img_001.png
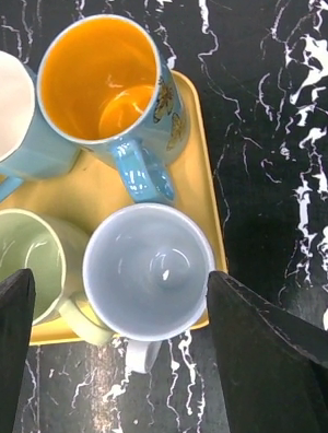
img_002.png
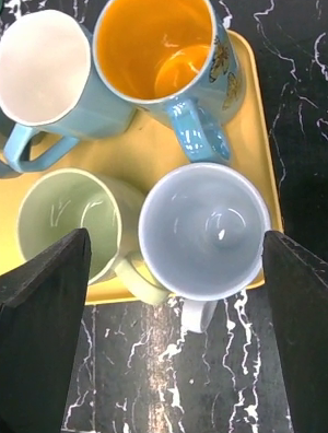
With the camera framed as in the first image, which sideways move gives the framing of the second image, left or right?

left

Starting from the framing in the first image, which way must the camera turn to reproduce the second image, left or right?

left

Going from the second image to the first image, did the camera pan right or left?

right

